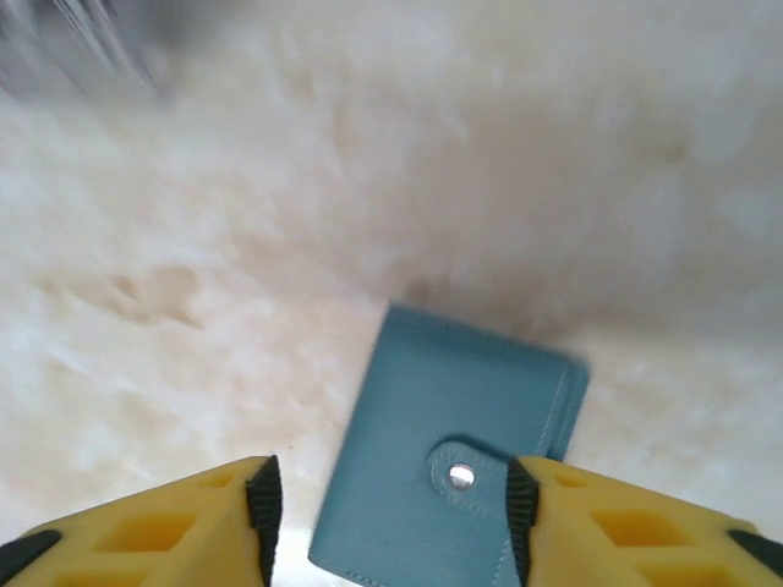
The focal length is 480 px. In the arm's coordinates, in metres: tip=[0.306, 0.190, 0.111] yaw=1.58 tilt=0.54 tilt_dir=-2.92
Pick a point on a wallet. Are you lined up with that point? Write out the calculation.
Wallet: at (460, 398)
Spot straight below the gripper: (422, 409)
Error right in the picture: about 0.014 m
Error up in the picture: about 0.004 m
Picture right, in the arm's axes = (cos(yaw), sin(yaw)) = (cos(1.58), sin(1.58)) = (-0.009, 1.000)
Picture up, in the arm's axes = (-sin(yaw), cos(yaw)) = (-1.000, -0.009)
Move = error right * picture right + error up * picture up = 0.014 * (-0.009, 1.000) + 0.004 * (-1.000, -0.009) = (-0.004, 0.014) m
Target = tip + move = (0.306, 0.190) + (-0.004, 0.014) = (0.302, 0.204) m
Length of the move = sqrt((-0.004)^2 + 0.014^2) = 0.015 m
Lined up (within 0.02 m)? 0.015 < 0.02, so yes
